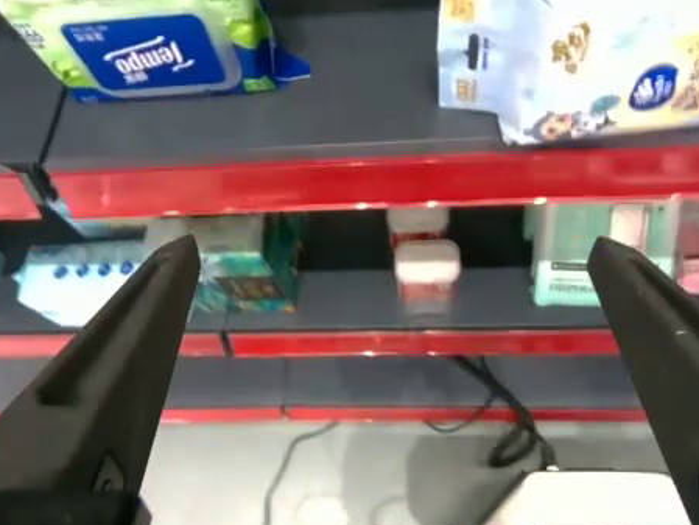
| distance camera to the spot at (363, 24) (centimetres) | 40 |
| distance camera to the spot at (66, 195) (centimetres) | 38 |
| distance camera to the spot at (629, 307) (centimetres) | 11 |
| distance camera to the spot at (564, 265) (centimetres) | 67 |
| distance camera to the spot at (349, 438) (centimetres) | 112 |
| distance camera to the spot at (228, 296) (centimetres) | 65 |
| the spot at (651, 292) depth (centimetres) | 10 |
